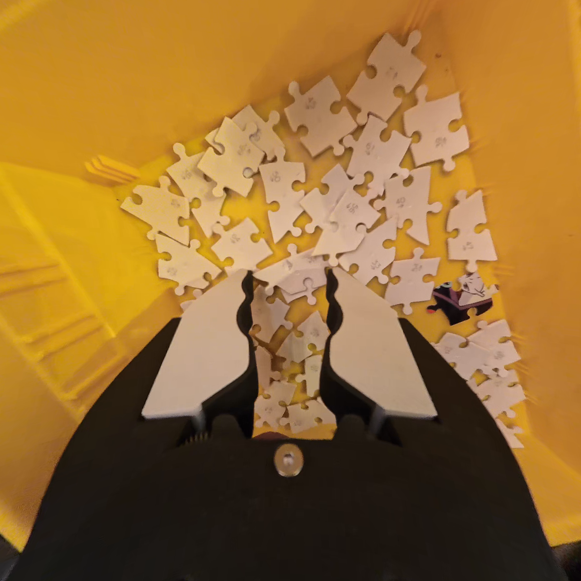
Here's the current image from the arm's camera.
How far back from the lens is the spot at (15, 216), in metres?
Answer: 0.088
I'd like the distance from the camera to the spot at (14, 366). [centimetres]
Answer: 7.4
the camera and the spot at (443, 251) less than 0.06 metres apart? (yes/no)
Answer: No
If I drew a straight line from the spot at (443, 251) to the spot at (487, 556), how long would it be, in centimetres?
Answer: 13.3
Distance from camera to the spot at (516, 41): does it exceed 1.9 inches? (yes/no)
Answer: Yes
